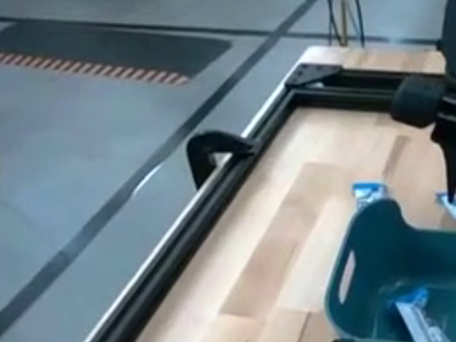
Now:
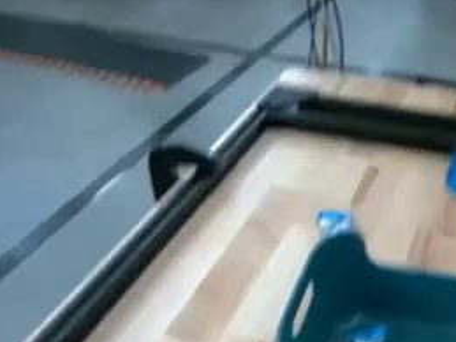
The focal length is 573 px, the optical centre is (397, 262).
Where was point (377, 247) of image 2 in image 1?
[413, 213]
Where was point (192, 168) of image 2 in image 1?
[228, 153]
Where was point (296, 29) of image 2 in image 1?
[313, 4]
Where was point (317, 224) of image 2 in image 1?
[353, 196]
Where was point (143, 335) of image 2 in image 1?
[200, 314]
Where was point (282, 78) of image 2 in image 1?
[305, 56]
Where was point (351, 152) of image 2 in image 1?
[379, 123]
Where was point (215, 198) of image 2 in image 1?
[253, 179]
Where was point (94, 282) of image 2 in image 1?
[150, 269]
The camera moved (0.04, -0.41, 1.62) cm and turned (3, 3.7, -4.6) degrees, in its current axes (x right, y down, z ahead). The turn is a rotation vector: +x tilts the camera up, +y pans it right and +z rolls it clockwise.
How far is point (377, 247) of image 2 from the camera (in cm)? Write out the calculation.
Match in image 1: (413, 213)
Lens distortion: small
Without the rotation = (413, 213) rotated by (-3, -3.7, 4.6) degrees = (379, 243)
Shift in y = 243 - 247 = -4 px, too small to triangulate
Depth: about 53.5 cm
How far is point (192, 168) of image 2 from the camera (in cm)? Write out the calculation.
Match in image 1: (228, 153)
Lens distortion: small
Without the rotation = (228, 153) rotated by (-3, -3.7, 4.6) degrees = (197, 167)
Shift in x = 197 - 192 = 5 px, too small to triangulate
Depth: about 58.6 cm
